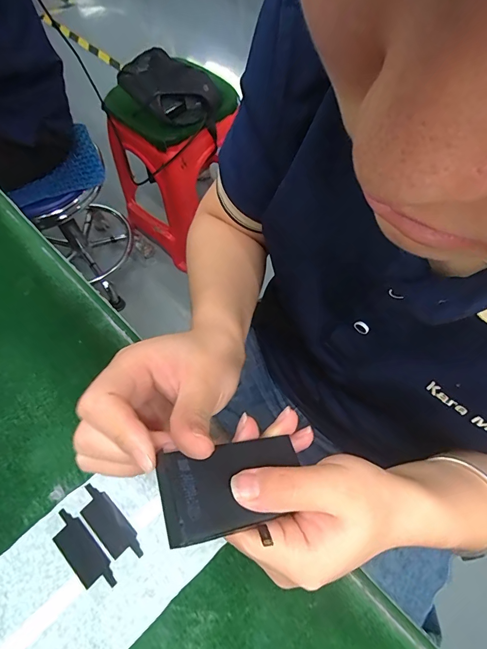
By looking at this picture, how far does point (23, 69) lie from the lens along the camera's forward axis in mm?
697

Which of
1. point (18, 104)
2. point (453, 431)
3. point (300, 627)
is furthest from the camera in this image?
point (18, 104)

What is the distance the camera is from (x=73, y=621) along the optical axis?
0.220m

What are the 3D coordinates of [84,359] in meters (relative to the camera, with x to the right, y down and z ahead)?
(-0.124, 0.027, 0.296)

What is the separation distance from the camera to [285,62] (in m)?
0.226

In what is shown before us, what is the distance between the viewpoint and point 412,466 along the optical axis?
27.3cm

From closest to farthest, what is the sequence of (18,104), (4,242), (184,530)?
(184,530), (4,242), (18,104)

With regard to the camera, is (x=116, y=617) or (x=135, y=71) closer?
(x=116, y=617)

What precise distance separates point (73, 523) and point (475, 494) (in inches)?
10.27

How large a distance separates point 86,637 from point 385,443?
0.285 m

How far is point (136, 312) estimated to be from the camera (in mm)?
1226

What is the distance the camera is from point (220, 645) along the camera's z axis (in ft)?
0.699

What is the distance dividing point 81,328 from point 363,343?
0.226m

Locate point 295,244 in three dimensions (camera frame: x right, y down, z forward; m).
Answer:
(0.039, -0.060, 0.286)

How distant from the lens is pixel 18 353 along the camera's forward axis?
0.298 metres

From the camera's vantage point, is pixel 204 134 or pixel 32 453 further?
pixel 204 134

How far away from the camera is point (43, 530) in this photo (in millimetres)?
241

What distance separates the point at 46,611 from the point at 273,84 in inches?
13.45

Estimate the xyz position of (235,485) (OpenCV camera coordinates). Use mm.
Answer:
(-4, 73, 174)

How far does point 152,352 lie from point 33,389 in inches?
5.56

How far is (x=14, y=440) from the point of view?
0.267m

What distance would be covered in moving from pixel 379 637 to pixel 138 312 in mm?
1122
